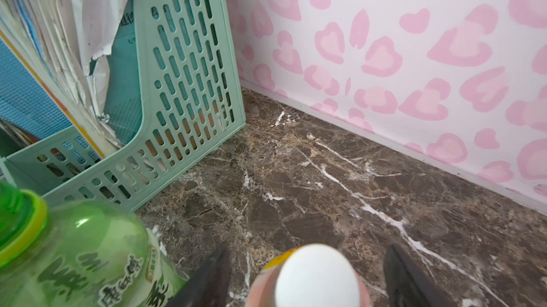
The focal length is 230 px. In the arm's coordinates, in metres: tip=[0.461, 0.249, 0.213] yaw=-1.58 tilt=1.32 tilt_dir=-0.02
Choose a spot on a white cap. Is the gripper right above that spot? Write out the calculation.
White cap: pixel (316, 287)
Going straight down, the gripper lands at: (308, 258)
Gap right in the picture ~ 0.002 m
Gap up in the picture ~ -0.012 m
Picture right, in the arm's axes = (cos(yaw), sin(yaw)) = (cos(-1.58), sin(-1.58)) = (-0.009, -1.000)
Picture up, in the arm's axes = (-sin(yaw), cos(yaw)) = (1.000, -0.009)
Move = gap right * picture right + gap up * picture up = 0.002 * (-0.009, -1.000) + (-0.012) * (1.000, -0.009) = (-0.012, -0.002) m
New position = tip + move = (0.461, 0.249) + (-0.012, -0.002) = (0.449, 0.247) m
Length of the move = sqrt((-0.012)**2 + (-0.002)**2) = 0.012 m
Lined up (within 0.02 m)? 0.012 < 0.02, so yes
